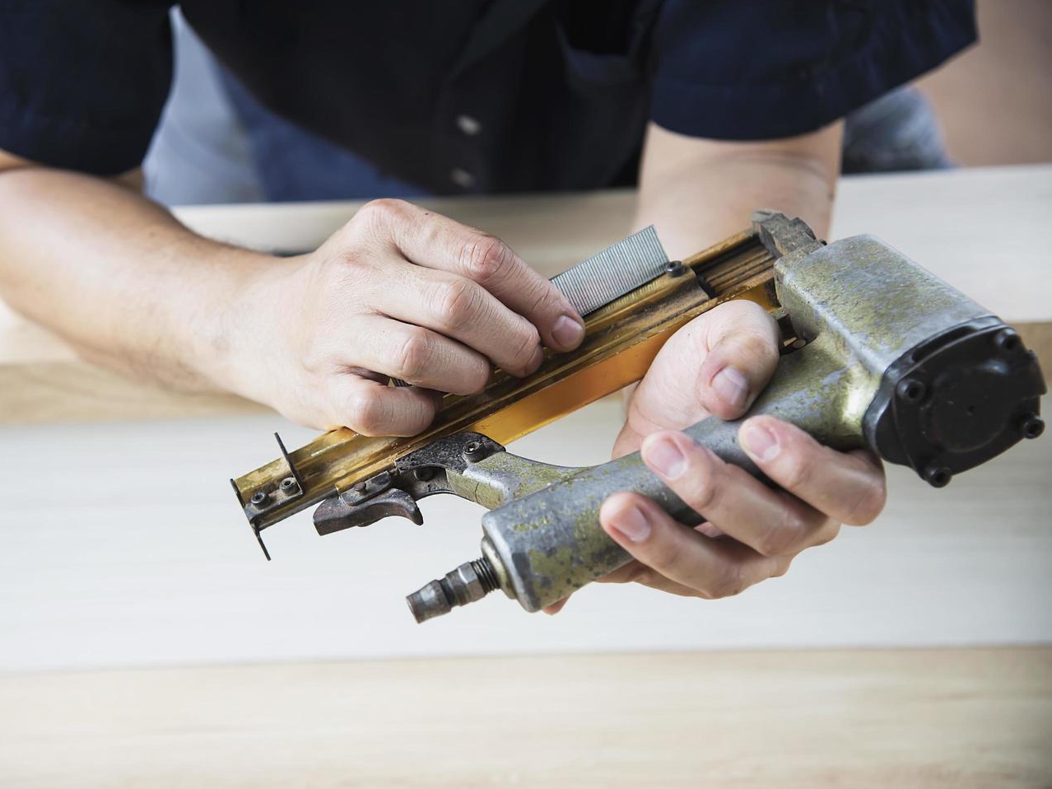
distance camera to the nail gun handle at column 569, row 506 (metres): 0.514
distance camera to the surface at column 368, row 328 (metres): 0.582
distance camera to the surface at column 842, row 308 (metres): 0.529
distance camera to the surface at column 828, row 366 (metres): 0.530
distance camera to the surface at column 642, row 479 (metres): 0.524
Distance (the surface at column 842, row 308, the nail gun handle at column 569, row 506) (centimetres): 12.3
